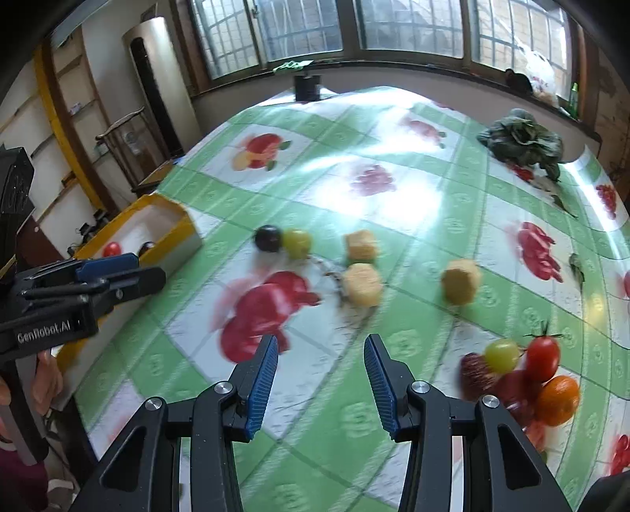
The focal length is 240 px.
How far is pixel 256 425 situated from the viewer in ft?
0.223

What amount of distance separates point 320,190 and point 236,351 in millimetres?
203

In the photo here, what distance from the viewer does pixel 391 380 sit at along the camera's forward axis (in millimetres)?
82

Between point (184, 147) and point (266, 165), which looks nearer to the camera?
point (266, 165)

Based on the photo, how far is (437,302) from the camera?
16.7 cm

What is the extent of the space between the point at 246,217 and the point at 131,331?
18.1 centimetres

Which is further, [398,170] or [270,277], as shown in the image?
[398,170]

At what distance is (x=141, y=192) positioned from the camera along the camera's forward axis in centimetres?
126.7

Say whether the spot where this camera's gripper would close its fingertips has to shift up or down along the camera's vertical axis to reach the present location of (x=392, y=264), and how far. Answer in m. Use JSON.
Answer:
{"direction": "up", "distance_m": 0.050}

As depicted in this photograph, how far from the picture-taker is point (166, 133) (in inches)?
52.36

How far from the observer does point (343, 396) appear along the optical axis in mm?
139

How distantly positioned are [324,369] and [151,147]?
1.972 m

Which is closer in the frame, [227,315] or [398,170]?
[227,315]

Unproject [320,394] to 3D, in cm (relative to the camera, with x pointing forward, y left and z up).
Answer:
(14.2, -0.2, -7.3)

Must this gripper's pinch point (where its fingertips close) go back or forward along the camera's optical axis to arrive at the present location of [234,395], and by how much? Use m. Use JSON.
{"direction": "back", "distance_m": 0.058}

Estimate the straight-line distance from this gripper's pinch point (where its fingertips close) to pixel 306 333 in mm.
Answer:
41

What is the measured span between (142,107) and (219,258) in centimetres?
188.1

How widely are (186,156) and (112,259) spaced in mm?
322

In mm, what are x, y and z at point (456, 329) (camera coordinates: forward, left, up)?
(152, -100, -36)

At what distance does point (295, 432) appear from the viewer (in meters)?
0.128

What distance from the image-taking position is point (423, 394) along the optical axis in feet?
0.236

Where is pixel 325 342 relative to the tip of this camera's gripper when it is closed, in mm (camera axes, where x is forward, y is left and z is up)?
(34, -5, -6)

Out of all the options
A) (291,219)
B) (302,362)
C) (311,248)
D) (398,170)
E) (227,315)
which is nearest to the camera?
(302,362)

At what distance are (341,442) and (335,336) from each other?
7.3 centimetres

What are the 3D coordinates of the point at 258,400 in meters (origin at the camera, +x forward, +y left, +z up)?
(0.075, 0.020, -0.042)

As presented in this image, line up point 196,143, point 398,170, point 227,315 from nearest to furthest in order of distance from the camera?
point 227,315, point 398,170, point 196,143

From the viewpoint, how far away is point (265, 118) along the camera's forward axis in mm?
368
